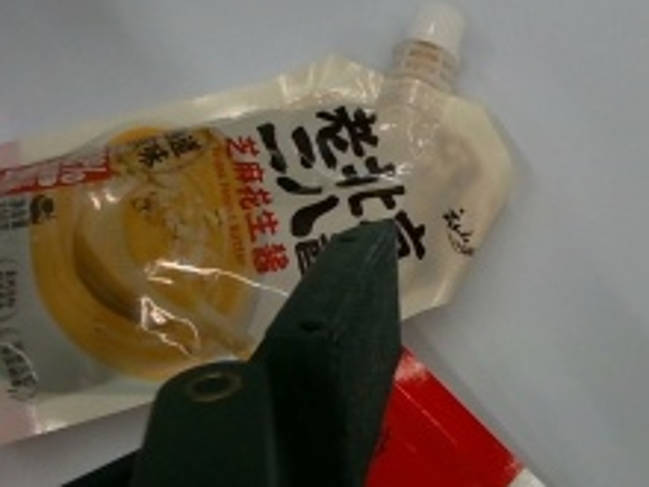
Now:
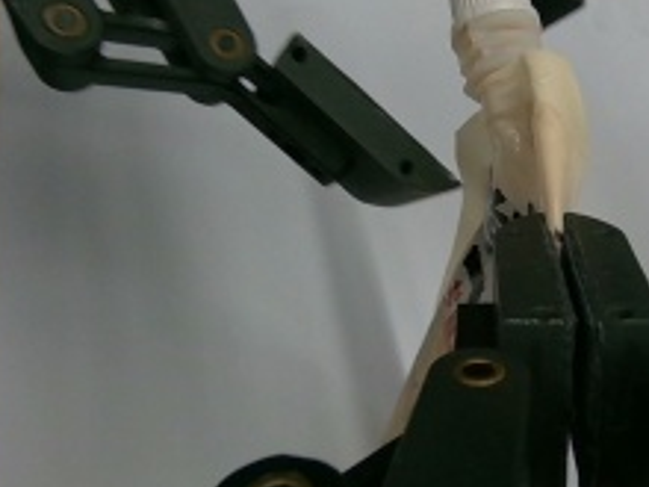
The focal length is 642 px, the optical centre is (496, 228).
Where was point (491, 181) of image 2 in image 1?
moved
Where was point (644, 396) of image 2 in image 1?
on the gripper
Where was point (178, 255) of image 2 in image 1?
out of view
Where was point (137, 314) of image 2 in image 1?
out of view
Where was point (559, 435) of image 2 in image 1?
on the gripper
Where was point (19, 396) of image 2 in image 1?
out of view
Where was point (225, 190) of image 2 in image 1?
out of view
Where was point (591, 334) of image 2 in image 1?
on the gripper
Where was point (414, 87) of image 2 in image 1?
out of view
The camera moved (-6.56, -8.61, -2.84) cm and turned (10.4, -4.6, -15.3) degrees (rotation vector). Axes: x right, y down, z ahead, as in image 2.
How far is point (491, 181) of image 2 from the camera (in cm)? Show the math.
Same point in image 1: it moved, so can't triangulate
Estimated depth ≈ 11.2 cm
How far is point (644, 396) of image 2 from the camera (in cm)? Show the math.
Same point in image 1: it moves with the camera, so can't triangulate
Estimated depth ≈ 7.6 cm
